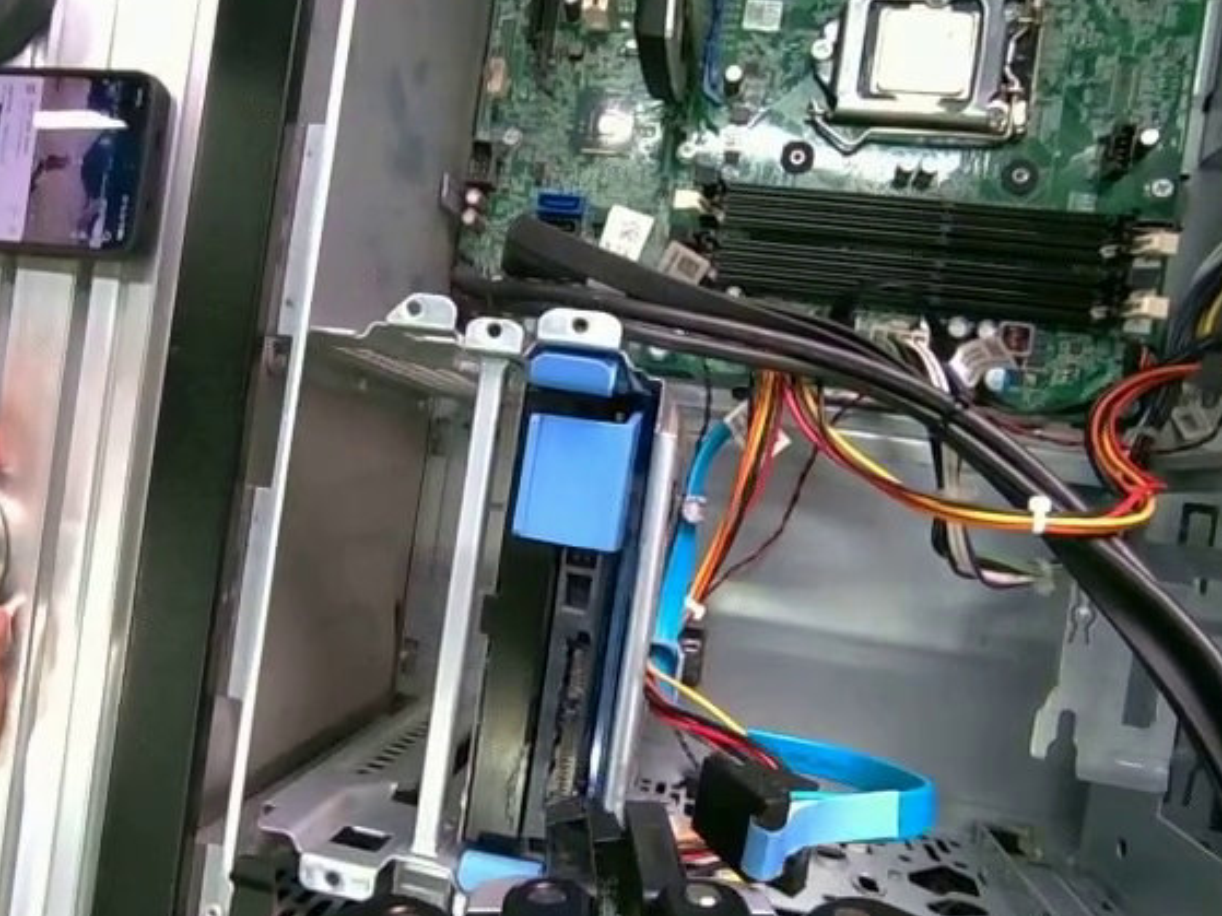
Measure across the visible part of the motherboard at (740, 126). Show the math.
Real span ≈ 24.8 cm
Edge pixels: (481, 89), (1182, 191)
Span in pixels = √((1182 - 481)² + (191 - 89)²) = 708 px
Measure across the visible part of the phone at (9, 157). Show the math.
Real span ≈ 8.0 cm
Edge pixels: (6, 250), (13, 69)
Span in pixels = √((13 - 6)² + (250 - 69)²) = 181 px
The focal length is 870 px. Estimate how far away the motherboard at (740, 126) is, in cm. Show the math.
Distance from the camera = focal length · real span / span in pixels = 870 · 24.8 / 708 = 30.5 cm
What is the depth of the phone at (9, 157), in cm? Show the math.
Distance from the camera = focal length · real span / span in pixels = 870 · 8.0 / 181 = 38.5 cm
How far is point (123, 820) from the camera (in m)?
0.178
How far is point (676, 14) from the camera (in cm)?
25.2
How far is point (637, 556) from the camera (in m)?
0.188
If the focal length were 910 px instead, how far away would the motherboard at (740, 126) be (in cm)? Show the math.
Distance from the camera = focal length · real span / span in pixels = 910 · 24.8 / 708 = 31.9 cm
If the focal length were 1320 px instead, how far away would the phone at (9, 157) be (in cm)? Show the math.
Distance from the camera = focal length · real span / span in pixels = 1320 · 8.0 / 181 = 58.3 cm
